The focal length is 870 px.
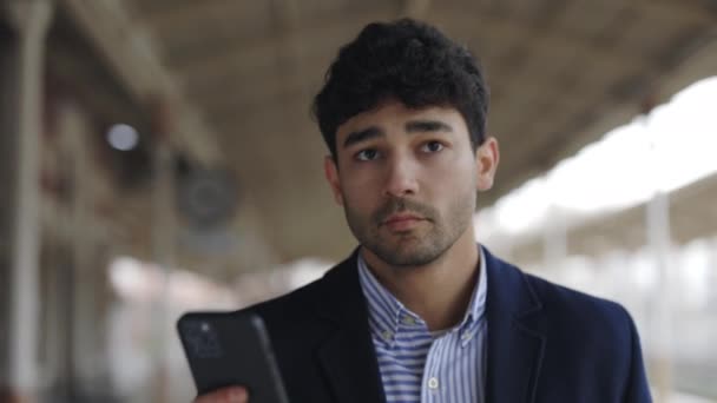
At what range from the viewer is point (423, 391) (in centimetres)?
141

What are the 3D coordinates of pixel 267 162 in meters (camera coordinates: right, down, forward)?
(-1.35, -0.58, 12.84)

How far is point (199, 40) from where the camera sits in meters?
7.32

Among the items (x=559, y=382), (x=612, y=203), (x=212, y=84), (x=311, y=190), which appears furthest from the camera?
(x=311, y=190)

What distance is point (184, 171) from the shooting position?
33.1 ft

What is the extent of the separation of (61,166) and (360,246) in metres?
8.27

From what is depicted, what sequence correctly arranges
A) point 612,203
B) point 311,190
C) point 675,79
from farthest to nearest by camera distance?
point 311,190, point 612,203, point 675,79

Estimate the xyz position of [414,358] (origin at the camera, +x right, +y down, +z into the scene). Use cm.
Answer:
(9, 27, 147)

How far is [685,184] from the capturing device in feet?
14.1

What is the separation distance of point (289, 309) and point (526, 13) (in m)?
6.09

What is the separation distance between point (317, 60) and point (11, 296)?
4.44 m

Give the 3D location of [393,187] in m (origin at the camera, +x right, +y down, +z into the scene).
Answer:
(0.06, -0.02, 1.40)

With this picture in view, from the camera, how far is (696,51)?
5262 millimetres

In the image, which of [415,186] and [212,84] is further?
[212,84]

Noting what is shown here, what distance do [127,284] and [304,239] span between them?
7.51 meters

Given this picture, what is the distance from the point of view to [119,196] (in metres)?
11.7

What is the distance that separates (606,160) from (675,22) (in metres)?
1.21

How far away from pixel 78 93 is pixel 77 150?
0.92 metres

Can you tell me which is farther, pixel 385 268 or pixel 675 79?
pixel 675 79

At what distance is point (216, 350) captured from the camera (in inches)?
48.8

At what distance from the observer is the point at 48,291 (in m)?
10.2

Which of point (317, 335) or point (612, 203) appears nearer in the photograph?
point (317, 335)

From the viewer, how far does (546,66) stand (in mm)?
8148
